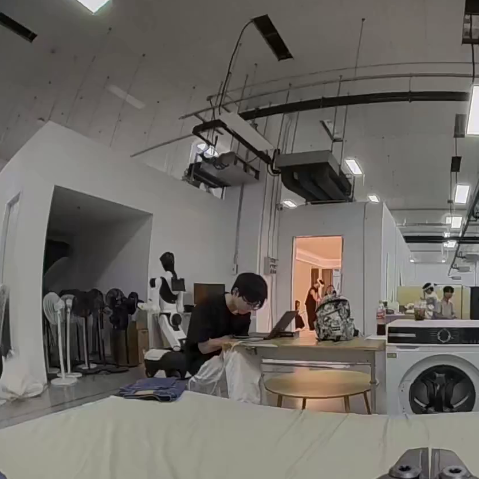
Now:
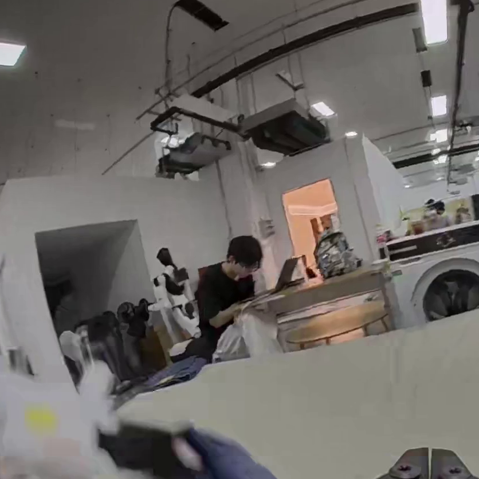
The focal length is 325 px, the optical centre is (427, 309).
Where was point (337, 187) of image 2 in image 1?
[346, 246]
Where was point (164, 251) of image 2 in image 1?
[168, 256]
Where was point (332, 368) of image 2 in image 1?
[317, 439]
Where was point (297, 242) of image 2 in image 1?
[296, 287]
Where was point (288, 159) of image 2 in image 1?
[309, 206]
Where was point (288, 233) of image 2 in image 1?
[290, 277]
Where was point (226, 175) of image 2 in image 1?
[246, 202]
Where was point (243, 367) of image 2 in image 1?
[230, 409]
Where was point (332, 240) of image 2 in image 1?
[336, 306]
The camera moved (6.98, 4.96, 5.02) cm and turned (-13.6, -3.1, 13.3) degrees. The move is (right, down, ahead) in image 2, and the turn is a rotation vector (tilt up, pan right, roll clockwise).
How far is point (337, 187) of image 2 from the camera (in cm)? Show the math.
In image 1: (346, 246)
Lens distortion: too large to triangulate
Depth ≈ 619.9 cm
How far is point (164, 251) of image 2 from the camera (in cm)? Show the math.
In image 1: (168, 256)
Lens distortion: too large to triangulate
Depth ≈ 310.8 cm
